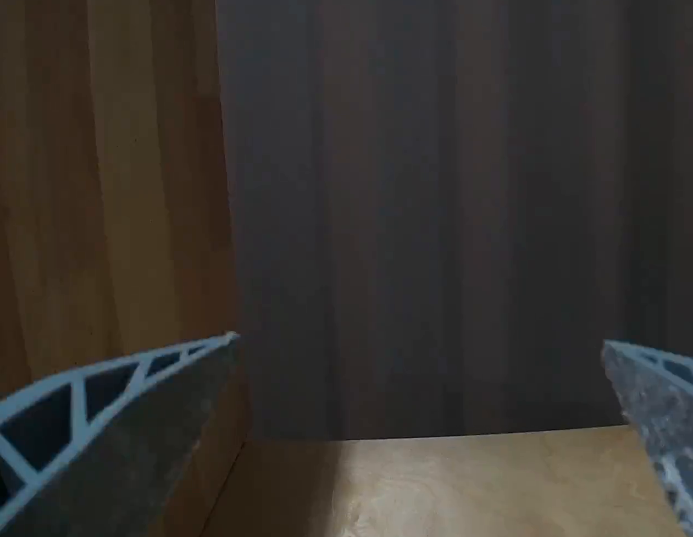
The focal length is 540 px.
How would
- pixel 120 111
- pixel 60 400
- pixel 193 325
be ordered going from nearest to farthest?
pixel 60 400
pixel 120 111
pixel 193 325

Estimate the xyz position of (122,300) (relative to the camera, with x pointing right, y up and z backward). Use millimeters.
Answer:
(-119, -18, -293)

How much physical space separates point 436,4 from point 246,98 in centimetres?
37.8

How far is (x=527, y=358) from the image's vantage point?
0.989 meters

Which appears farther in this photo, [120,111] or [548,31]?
[548,31]

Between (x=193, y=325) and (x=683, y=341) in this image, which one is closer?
(x=193, y=325)

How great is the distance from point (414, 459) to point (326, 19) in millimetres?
751

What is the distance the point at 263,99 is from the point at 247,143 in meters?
0.085

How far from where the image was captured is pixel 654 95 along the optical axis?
0.847 metres

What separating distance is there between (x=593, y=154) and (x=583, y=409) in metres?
0.490

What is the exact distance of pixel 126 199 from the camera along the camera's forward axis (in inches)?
11.64

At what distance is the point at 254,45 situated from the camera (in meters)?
0.926

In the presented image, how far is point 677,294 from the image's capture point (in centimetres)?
92.5

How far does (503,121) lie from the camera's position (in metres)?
0.894

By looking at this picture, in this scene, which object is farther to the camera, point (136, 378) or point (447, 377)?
point (447, 377)

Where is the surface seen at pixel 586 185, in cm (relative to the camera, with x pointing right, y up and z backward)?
(42.4, 14.1, -89.9)

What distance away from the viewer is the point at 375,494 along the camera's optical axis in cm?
41.4

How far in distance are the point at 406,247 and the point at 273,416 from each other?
0.428 metres

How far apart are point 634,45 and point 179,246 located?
33.66 inches

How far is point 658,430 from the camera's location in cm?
8.5

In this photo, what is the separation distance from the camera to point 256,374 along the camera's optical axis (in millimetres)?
1071

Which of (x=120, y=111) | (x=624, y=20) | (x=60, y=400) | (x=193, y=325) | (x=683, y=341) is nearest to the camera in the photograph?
(x=60, y=400)

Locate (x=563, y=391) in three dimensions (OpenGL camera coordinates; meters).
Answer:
(0.406, -0.242, -0.996)
